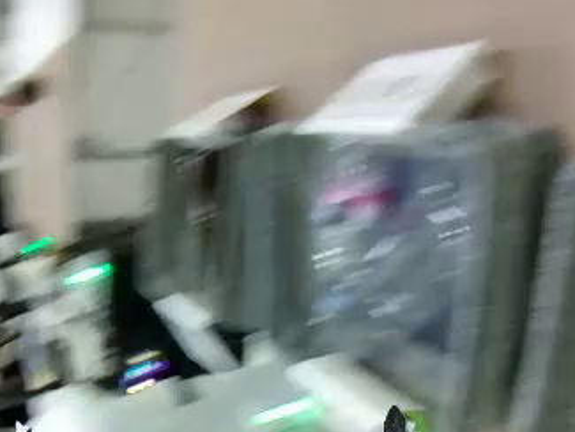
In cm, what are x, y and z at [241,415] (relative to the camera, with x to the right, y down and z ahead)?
(-6.3, 28.9, 91.5)

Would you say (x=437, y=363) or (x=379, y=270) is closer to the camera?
(x=437, y=363)

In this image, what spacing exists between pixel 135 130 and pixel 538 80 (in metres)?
1.97

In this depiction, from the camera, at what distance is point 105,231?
2.05m

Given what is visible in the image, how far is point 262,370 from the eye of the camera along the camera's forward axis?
95.6 centimetres

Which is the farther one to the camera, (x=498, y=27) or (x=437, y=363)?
(x=437, y=363)

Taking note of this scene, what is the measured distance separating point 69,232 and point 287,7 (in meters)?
1.24

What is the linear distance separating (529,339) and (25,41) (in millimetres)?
2132

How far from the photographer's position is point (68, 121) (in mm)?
1754

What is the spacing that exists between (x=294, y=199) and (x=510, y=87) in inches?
9.95

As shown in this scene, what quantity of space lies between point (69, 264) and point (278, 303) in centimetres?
133.1

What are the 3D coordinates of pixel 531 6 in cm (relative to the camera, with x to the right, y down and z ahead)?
(18.8, -16.0, 45.4)

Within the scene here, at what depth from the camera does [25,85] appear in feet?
6.61

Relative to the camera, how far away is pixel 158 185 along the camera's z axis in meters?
0.93

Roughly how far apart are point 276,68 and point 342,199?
26.9 centimetres

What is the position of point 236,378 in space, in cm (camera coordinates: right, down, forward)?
(-7.4, 24.0, 94.4)

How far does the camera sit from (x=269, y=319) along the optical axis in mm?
652

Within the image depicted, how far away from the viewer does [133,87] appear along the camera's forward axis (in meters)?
2.24

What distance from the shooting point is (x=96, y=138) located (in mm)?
2157

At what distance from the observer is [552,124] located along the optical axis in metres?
0.45

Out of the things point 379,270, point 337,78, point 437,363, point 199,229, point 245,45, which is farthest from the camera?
point 199,229

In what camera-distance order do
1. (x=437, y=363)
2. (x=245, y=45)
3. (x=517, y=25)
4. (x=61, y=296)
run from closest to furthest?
1. (x=517, y=25)
2. (x=437, y=363)
3. (x=245, y=45)
4. (x=61, y=296)

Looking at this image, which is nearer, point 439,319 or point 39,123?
point 439,319
